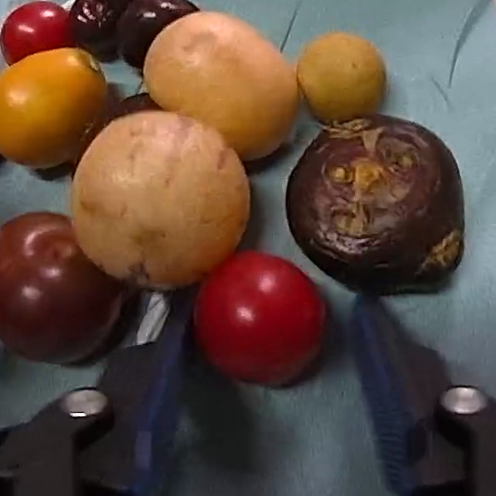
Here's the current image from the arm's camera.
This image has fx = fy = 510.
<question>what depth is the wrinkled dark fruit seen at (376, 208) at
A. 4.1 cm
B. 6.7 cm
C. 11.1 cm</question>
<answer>C</answer>
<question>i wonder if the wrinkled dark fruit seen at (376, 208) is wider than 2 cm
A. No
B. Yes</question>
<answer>B</answer>
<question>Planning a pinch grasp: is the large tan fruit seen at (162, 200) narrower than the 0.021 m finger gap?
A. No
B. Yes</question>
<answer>A</answer>
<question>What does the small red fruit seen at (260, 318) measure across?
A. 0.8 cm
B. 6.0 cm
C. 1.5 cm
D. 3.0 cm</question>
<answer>D</answer>
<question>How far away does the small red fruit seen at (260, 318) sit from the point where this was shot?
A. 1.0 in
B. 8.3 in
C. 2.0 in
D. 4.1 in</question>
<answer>D</answer>
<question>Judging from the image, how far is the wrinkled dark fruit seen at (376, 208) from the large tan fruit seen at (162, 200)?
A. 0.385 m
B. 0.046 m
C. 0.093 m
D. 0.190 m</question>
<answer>B</answer>
